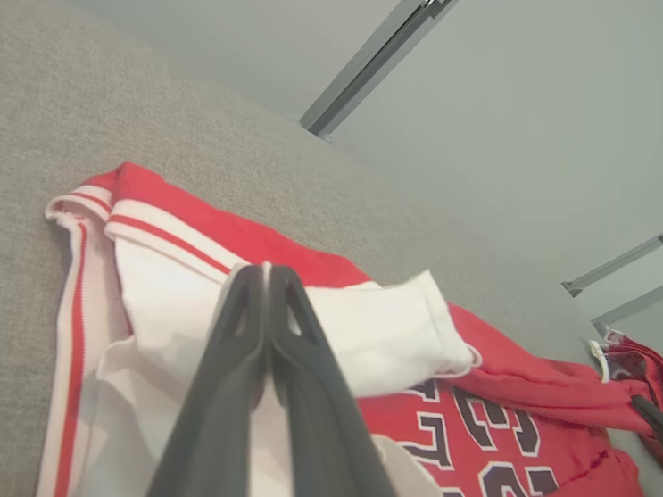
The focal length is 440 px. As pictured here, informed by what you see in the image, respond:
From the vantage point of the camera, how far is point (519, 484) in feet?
0.845

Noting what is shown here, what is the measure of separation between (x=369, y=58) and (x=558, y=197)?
24.46 inches

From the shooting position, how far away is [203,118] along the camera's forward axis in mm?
281

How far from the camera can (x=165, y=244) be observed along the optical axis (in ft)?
0.513

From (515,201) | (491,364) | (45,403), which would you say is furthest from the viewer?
(515,201)

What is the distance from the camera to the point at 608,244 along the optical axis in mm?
1271

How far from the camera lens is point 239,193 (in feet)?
0.822

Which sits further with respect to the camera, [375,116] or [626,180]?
[626,180]

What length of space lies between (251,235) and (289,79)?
1.676 ft

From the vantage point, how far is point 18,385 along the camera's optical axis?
11.8 cm

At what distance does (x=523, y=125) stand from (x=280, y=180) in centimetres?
71.8

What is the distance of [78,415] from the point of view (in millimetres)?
121

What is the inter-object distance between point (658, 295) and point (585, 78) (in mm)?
739

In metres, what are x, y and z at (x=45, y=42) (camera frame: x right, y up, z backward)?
(-0.159, 0.116, -0.222)

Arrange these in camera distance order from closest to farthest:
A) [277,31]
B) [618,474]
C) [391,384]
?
[391,384]
[618,474]
[277,31]

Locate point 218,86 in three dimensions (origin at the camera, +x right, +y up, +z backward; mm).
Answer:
(-89, 127, -333)

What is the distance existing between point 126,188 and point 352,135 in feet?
2.117

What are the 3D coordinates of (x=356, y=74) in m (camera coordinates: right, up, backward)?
(0.038, 0.271, -0.687)

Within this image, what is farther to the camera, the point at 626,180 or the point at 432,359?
the point at 626,180

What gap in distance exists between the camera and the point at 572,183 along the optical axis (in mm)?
1032

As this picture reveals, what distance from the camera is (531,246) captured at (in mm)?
1186

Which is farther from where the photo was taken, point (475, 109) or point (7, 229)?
point (475, 109)

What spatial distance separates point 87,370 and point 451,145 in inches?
32.22
